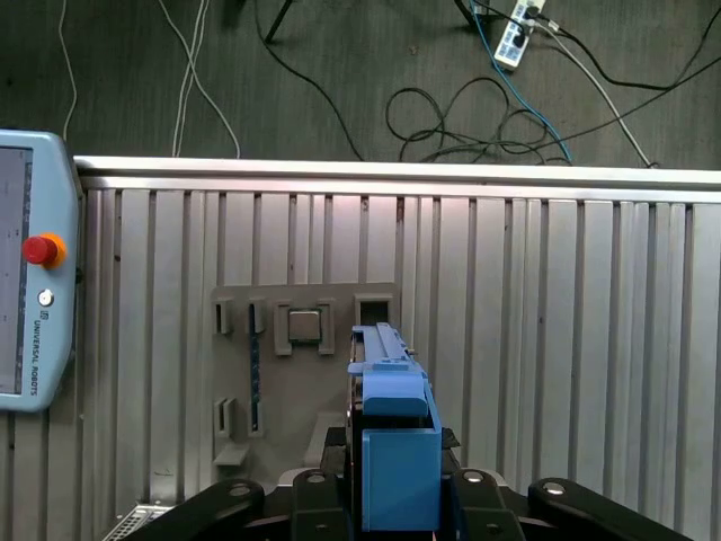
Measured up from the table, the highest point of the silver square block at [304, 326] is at 2.2 cm.
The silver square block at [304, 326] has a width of 3.3 cm.
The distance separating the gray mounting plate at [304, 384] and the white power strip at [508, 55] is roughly 122.9 cm.
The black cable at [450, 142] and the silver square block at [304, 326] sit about 102.9 cm from each other.
